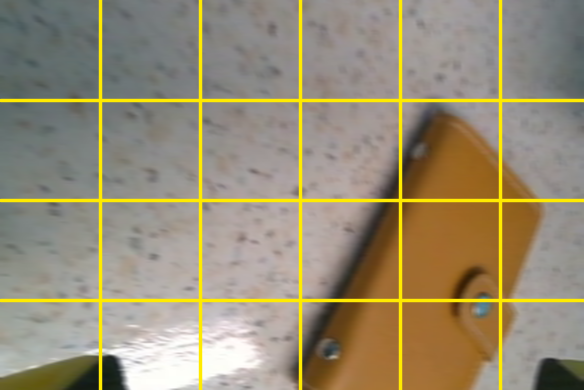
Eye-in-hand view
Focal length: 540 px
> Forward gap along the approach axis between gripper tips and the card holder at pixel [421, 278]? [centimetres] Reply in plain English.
Measured along the approach axis, the fingertips are short of the card holder at pixel [421, 278] by 8.3 centimeters.
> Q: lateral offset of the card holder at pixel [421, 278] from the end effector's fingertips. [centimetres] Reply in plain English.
I need to move sideways to line up with the card holder at pixel [421, 278], and the move is 3.1 centimeters to the right.
